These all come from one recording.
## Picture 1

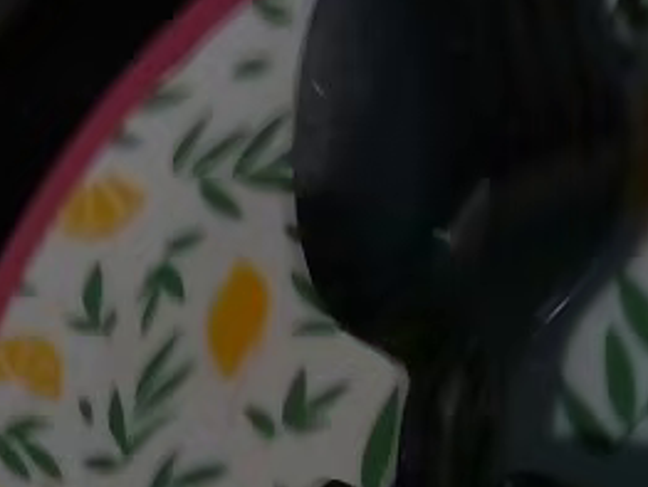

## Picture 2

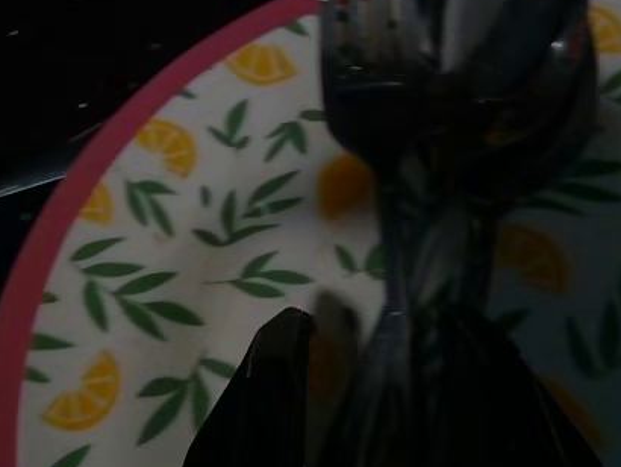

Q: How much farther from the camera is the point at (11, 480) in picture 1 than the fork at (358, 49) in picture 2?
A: 70 mm.
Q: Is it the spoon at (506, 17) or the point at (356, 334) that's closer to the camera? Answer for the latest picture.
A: The spoon at (506, 17).
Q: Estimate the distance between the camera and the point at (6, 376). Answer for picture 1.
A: Approx. 194 mm.
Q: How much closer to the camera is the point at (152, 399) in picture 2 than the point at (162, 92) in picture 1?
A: 59 mm.
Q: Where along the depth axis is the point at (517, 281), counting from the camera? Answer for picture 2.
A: Approx. 134 mm.
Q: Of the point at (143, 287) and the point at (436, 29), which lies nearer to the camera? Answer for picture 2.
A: The point at (436, 29).
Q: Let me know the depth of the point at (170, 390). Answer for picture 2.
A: Approx. 137 mm.
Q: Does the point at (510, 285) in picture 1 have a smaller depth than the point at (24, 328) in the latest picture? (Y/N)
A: Y.
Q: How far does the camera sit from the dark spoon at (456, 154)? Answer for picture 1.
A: Approx. 111 mm.
